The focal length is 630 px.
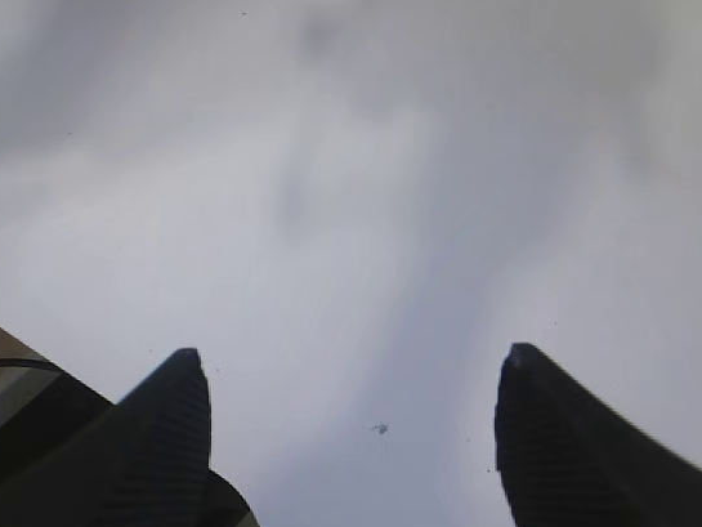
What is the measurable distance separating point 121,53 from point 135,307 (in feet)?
0.456

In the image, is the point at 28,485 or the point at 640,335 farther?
the point at 640,335

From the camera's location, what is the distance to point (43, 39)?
35.1cm

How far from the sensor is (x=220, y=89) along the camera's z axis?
331 mm

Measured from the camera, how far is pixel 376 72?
1.030ft

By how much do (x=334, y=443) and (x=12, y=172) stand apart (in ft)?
0.779

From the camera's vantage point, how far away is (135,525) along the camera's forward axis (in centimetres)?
8.6

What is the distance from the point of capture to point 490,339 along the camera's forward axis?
1.035 ft

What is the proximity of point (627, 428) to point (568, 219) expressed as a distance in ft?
0.750

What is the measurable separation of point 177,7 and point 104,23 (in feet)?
0.142

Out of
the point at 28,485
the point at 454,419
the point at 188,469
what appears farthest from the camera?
the point at 454,419

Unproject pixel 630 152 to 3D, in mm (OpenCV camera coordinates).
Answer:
(130, -52, 294)

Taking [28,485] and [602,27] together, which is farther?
[602,27]

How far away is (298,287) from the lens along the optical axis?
1.094ft

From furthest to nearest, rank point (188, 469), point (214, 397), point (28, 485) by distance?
1. point (214, 397)
2. point (188, 469)
3. point (28, 485)

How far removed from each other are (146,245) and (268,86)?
11.0cm

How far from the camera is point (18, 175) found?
36.2 cm

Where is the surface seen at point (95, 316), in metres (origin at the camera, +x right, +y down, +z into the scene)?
(-0.143, 0.029, 0.360)

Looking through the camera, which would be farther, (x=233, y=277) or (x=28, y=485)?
(x=233, y=277)

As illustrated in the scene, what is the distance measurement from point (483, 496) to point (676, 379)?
0.357 ft

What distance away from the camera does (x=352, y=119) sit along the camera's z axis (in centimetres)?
31.9

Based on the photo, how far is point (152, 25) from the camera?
336 mm

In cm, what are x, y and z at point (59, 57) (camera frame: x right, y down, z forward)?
(-16.2, -11.5, 34.9)
